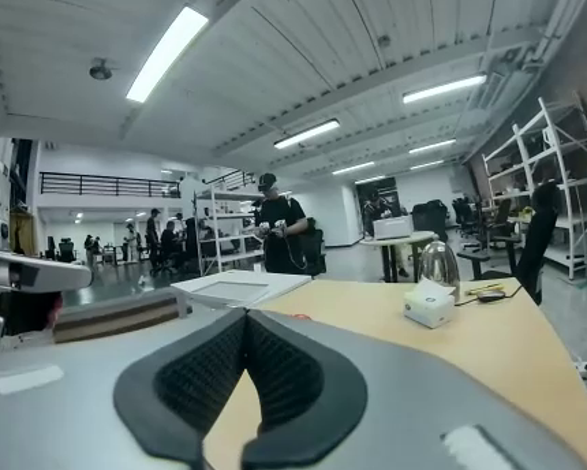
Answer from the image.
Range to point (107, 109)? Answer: 1.70m
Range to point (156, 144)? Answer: 2.90m
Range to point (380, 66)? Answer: 2.10m
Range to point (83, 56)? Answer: 0.86m
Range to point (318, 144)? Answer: 4.59m
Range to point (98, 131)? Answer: 2.07m
